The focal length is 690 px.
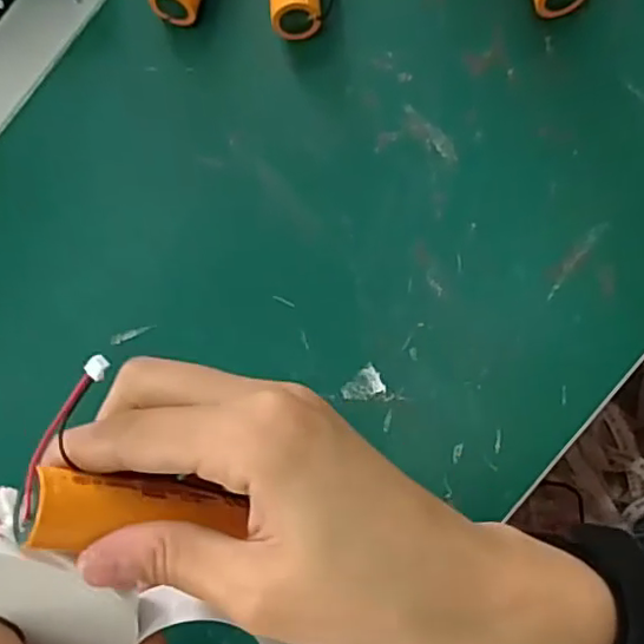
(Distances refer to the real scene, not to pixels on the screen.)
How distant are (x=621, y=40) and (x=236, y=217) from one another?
0.177m

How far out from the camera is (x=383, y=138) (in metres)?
0.327

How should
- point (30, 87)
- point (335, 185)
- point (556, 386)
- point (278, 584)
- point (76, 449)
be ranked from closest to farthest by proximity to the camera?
1. point (278, 584)
2. point (76, 449)
3. point (556, 386)
4. point (335, 185)
5. point (30, 87)

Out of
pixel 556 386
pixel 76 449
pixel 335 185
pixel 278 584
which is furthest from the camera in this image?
pixel 335 185

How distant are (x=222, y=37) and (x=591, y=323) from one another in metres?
0.215

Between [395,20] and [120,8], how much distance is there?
133 millimetres

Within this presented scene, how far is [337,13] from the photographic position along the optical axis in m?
0.349

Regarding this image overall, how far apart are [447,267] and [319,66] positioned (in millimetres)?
112

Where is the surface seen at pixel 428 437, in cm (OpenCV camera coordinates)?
(4.5, 5.0, 28.5)

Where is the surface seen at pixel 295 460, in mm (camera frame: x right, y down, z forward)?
(-6, 33, 157)

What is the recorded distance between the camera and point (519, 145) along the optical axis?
1.032ft

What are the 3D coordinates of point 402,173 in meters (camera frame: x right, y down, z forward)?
(0.035, -0.060, 0.320)

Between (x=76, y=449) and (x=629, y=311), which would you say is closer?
(x=76, y=449)

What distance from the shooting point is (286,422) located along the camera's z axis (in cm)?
16.0

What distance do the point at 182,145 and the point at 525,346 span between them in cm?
18.2

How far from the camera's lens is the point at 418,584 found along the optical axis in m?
0.156

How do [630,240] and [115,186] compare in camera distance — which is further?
[115,186]

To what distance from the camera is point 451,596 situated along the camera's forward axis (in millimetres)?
159

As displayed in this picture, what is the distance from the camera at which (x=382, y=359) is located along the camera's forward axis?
0.299m

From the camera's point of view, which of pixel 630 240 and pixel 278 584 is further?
pixel 630 240

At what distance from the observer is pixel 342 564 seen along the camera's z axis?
153mm

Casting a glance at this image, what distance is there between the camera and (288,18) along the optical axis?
0.336m

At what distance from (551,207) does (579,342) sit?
5.9cm
